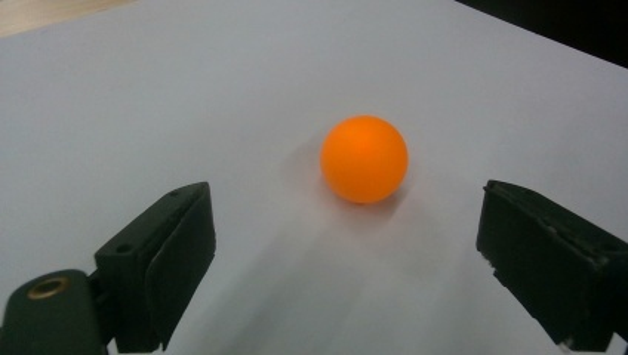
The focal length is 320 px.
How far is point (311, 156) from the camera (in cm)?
17.2
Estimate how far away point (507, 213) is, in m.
0.073
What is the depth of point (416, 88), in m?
0.219
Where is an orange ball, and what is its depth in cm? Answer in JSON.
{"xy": [365, 151], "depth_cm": 13.1}
